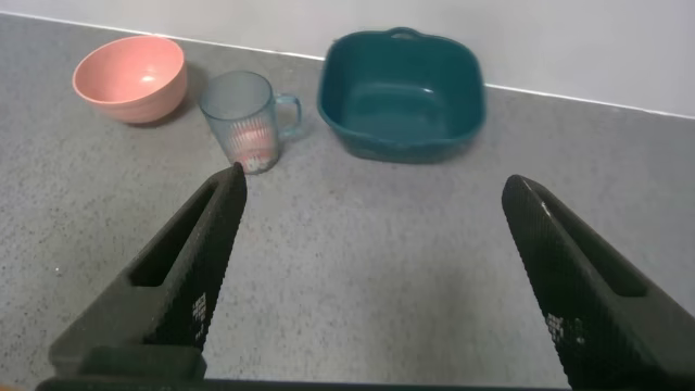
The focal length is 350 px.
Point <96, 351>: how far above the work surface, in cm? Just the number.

31.2

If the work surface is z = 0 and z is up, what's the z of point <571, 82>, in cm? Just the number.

2.8

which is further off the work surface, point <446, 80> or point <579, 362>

point <579, 362>

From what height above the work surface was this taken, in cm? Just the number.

38.0

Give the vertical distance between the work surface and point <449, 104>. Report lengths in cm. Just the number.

2.3

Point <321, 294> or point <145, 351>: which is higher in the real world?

point <145, 351>

